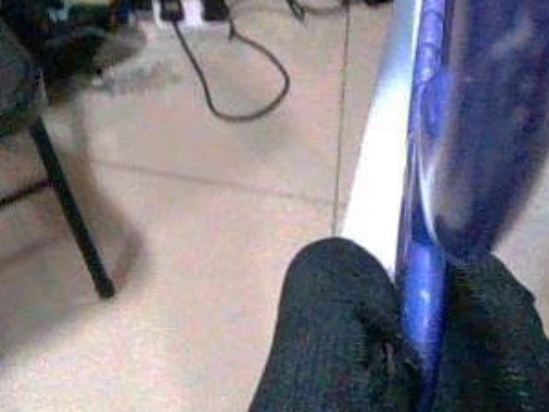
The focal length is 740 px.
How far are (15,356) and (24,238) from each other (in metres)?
0.169

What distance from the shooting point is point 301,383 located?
66 mm

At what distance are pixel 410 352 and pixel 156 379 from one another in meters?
0.891

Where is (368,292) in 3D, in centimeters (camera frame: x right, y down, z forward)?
(1.0, 0.9, 7.6)

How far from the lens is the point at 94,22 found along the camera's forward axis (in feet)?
3.900

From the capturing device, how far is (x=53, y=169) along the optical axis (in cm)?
88.2

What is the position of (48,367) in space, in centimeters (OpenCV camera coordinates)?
(-27.1, 19.5, 92.2)

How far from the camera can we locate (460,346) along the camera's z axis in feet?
0.234

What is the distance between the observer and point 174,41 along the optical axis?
4.326 feet

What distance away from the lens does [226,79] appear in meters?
1.274

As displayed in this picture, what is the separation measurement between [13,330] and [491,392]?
953mm

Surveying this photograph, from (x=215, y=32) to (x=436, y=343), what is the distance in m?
1.320

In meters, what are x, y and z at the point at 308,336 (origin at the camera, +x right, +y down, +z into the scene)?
(0.003, 0.012, 0.071)

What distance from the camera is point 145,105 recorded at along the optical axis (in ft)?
3.981

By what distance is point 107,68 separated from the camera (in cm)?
125.4

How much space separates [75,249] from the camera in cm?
102.3
